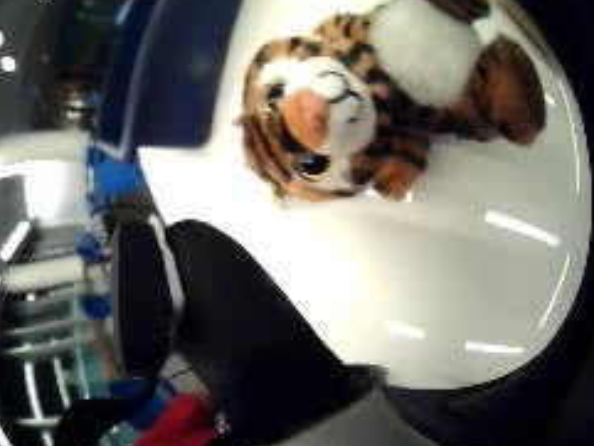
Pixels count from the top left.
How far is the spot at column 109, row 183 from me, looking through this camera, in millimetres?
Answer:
~496 mm.
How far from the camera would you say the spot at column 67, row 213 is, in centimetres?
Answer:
~226.3 cm.
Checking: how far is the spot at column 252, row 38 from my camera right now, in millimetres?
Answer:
~137 mm.
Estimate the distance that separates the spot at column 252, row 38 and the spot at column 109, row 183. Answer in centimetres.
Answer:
~78.0 cm.
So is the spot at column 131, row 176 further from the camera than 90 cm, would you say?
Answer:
No.
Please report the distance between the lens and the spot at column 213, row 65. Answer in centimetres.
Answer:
~14.2 cm.
